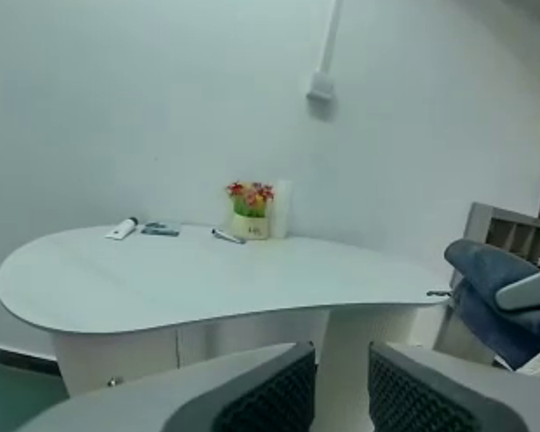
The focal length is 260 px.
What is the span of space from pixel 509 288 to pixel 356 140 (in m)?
0.918

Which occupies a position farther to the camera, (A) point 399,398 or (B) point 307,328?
(B) point 307,328

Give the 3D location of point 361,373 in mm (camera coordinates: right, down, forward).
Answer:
(272, 518, 742)

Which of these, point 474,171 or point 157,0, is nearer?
point 157,0

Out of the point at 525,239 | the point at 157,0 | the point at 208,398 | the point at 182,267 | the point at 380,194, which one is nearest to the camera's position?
the point at 208,398

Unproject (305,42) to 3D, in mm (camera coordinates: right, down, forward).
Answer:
(106, -658, 888)

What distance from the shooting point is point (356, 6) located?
0.870 metres

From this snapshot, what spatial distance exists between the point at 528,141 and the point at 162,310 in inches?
84.30

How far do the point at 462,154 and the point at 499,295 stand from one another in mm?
1264

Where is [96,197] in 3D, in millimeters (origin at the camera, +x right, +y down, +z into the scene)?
(-619, -62, 905)

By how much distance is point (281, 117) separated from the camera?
37.17 inches

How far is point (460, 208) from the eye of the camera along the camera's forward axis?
1181 millimetres

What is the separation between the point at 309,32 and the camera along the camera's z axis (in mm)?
880

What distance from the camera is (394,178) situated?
107.4 centimetres

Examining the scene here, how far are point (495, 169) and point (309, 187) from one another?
118.8cm

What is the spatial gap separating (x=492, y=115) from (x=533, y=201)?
864mm

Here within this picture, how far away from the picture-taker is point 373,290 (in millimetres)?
624

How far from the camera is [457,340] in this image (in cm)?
125.6

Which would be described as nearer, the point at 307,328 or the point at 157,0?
the point at 157,0

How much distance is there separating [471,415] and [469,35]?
167.8cm

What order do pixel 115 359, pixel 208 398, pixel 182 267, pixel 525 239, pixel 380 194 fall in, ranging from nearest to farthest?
1. pixel 208 398
2. pixel 115 359
3. pixel 182 267
4. pixel 380 194
5. pixel 525 239

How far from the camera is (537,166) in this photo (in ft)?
4.093

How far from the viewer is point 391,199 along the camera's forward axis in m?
1.095
